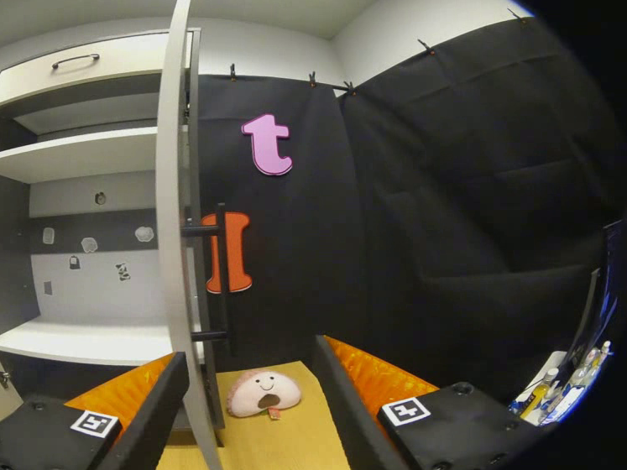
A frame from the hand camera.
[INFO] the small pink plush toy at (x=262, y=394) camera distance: 0.694 metres
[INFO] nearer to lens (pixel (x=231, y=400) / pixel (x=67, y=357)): pixel (x=67, y=357)
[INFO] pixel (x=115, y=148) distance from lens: 0.376 metres
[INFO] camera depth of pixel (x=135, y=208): 0.611 metres
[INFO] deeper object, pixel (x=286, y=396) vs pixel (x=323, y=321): pixel (x=323, y=321)
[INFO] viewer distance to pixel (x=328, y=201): 1.024 metres
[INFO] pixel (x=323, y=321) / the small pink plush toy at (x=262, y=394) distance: 0.411 metres
